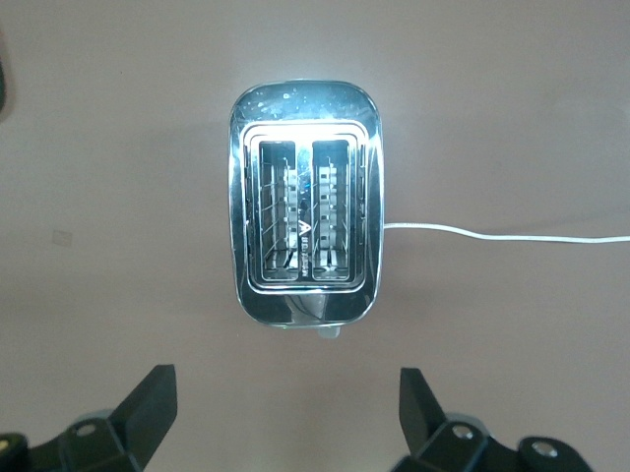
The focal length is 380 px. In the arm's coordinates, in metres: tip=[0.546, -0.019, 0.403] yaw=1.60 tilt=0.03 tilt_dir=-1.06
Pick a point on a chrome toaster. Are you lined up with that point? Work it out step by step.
Chrome toaster: pixel (303, 231)
Going straight down, the gripper lands at: (310, 267)
Error right in the image ≈ -0.007 m
Error up in the image ≈ 0.037 m
Image right, in the arm's axes = (cos(yaw), sin(yaw)) = (cos(1.60), sin(1.60)) = (-0.029, 1.000)
Image up, in the arm's axes = (-sin(yaw), cos(yaw)) = (-1.000, -0.029)
Move = error right · image right + error up · image up = -0.007 · (-0.029, 1.000) + 0.037 · (-1.000, -0.029) = (-0.037, -0.008) m
New position = tip + move = (0.546, -0.019) + (-0.037, -0.008) = (0.509, -0.027) m
Length of the move = √((-0.037)² + (-0.008)²) = 0.038 m
Lined up (within 0.02 m)? 0.038 ≥ 0.02, so no
